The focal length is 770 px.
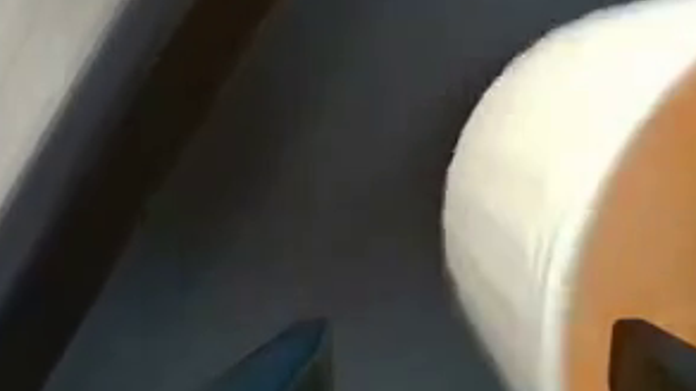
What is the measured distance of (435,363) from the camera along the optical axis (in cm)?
17.5

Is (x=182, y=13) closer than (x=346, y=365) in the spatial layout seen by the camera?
Yes

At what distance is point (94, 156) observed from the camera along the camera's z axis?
0.488 ft

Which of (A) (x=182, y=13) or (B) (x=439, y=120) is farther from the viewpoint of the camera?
(B) (x=439, y=120)

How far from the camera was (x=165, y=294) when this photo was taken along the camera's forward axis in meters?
0.170

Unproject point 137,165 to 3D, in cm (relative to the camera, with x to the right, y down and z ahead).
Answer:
(-4.2, -0.6, 15.9)

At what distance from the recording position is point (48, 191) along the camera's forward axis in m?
0.148

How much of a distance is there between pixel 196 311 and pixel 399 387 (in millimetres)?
49

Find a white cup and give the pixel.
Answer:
(516, 306)

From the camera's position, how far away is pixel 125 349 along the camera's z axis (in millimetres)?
171

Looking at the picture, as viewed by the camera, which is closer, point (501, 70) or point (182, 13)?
point (182, 13)

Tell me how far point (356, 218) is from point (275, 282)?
23 mm

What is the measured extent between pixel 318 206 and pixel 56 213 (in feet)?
0.171

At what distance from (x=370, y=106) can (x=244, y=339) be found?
58mm

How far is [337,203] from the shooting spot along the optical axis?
0.170 meters

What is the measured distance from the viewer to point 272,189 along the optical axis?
0.554 ft

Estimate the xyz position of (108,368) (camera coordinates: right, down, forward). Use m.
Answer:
(-0.052, 0.038, 0.171)

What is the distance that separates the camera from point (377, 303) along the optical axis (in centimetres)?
17.3
